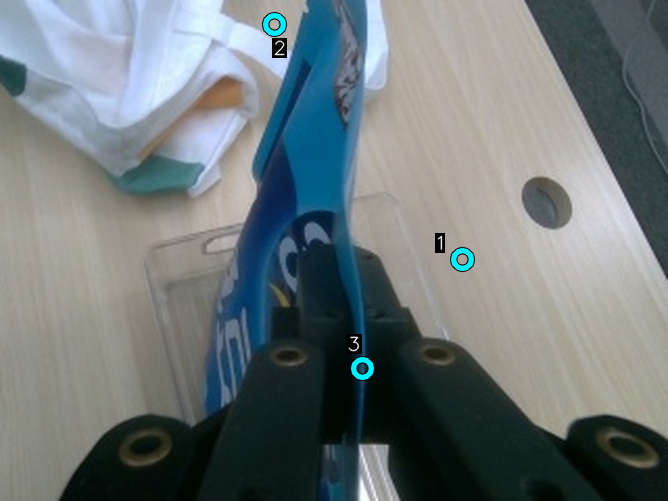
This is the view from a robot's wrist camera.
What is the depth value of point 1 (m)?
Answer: 0.379 m
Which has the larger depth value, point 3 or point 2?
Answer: Point 2
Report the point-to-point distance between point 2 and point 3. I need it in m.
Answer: 0.393 m
